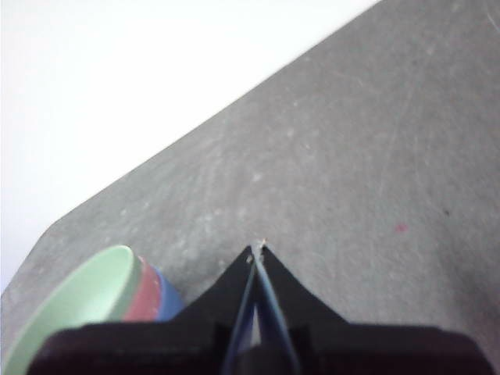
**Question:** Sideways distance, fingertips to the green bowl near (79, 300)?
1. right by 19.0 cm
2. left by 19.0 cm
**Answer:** 2.

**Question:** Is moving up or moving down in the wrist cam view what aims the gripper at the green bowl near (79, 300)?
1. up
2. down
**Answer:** 2.

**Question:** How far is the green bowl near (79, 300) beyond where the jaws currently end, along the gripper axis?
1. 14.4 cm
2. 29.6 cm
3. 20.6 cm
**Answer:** 3.

